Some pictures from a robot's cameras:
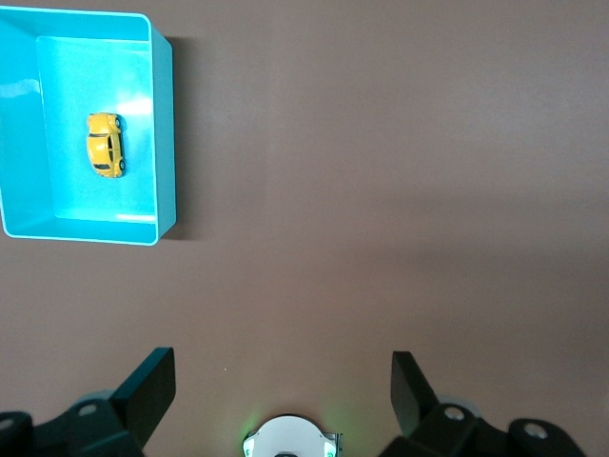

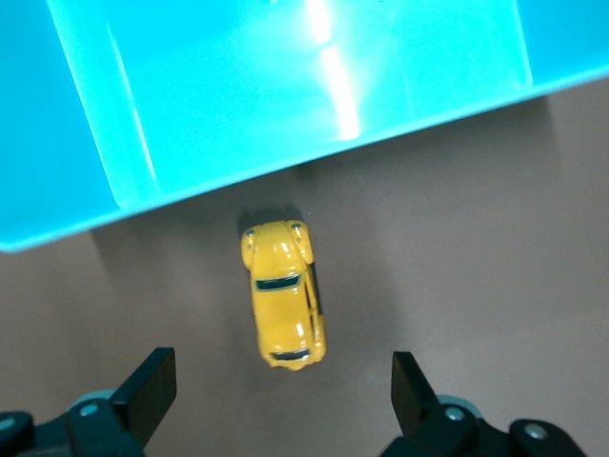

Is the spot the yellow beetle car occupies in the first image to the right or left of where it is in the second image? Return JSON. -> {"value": "left"}
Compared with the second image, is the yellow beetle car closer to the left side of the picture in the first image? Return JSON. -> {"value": "yes"}
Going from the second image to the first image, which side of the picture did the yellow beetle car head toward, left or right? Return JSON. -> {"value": "left"}
